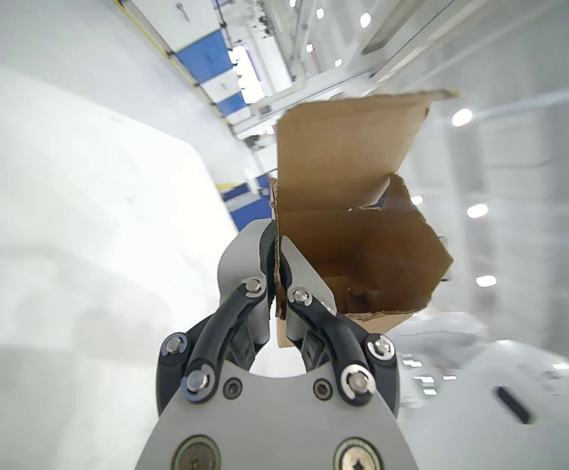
Q1. How far back from the lens is the spot at pixel (x=66, y=38), in metres? A rough figure will do.
A1. It's about 1.2m away.

Q2. What is the depth value of the spot at pixel (x=433, y=169), in metres? A rough figure will do.
A2. About 4.6m from the camera.

Q3. Nearer to camera: the spot at pixel (x=50, y=141), or the spot at pixel (x=254, y=11)?
A3. Should be the spot at pixel (x=50, y=141).

Q4. Could you work out the distance between the spot at pixel (x=473, y=72) and the spot at pixel (x=223, y=144), in metres? A rough figure will do.
A4. About 4.8m apart.

Q5. Please tell me the depth of the spot at pixel (x=473, y=72) as seen from the camera. Measure in metres. A rough figure will do.
A5. Estimated at 3.2m.

Q6. How much is the distance from the spot at pixel (x=170, y=125) to the spot at pixel (x=433, y=169), in metres? A rough figure will do.
A6. approx 5.2m

